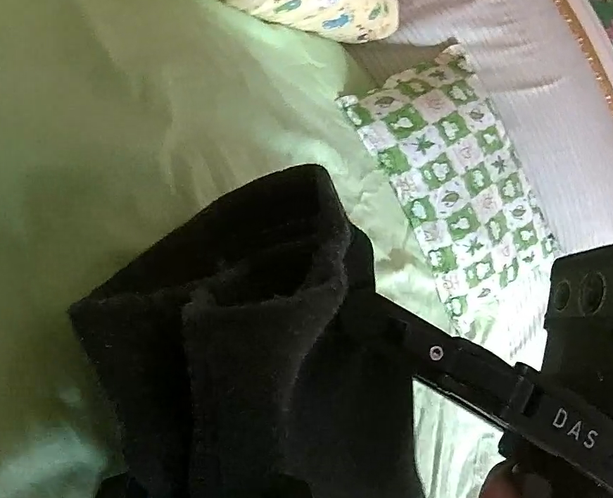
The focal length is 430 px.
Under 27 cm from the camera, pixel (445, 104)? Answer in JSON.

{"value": false}

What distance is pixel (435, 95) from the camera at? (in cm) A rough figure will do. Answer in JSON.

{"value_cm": 52}

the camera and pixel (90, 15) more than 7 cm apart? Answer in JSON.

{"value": true}

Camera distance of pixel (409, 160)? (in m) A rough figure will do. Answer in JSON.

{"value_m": 0.52}

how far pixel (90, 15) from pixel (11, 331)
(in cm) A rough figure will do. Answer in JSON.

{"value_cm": 16}

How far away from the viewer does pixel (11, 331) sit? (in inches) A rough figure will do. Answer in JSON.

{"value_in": 3}

